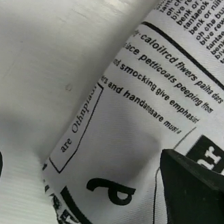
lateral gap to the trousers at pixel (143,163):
Right by 37 millimeters
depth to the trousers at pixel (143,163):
154 millimeters
